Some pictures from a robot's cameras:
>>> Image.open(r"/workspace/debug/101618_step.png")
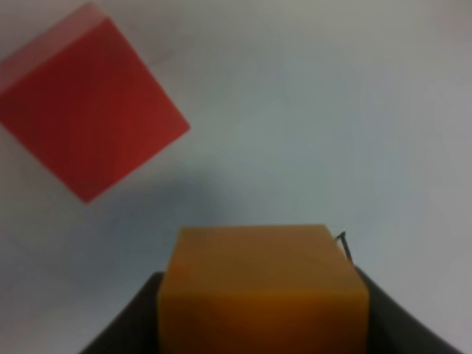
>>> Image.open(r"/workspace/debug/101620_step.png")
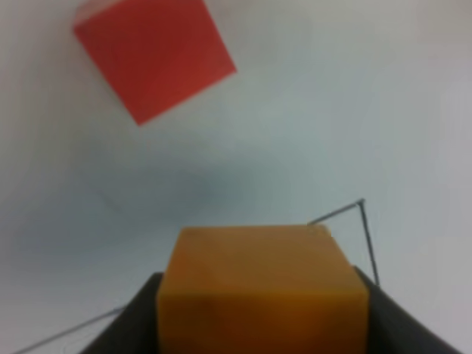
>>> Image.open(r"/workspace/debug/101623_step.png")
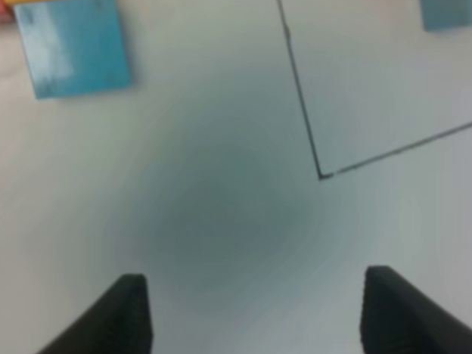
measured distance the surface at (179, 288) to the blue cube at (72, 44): 0.16 metres
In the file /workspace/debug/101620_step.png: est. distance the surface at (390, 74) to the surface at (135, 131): 0.12 metres
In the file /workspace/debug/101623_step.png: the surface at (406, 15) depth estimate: 0.28 metres
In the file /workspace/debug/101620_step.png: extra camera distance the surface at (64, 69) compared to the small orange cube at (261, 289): 0.09 metres
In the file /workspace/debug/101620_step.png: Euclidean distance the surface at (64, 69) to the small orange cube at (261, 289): 0.13 metres
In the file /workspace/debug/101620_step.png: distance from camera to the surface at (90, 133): 0.20 metres
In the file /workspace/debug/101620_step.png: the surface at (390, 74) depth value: 0.22 metres
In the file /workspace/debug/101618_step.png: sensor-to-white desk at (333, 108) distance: 0.20 metres
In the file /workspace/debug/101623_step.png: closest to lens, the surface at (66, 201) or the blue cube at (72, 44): the blue cube at (72, 44)
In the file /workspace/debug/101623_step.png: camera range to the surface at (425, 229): 0.33 metres
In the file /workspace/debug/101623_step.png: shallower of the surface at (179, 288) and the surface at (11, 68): the surface at (11, 68)
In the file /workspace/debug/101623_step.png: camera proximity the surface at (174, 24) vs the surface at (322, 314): the surface at (174, 24)
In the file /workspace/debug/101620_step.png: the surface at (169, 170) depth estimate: 0.22 metres
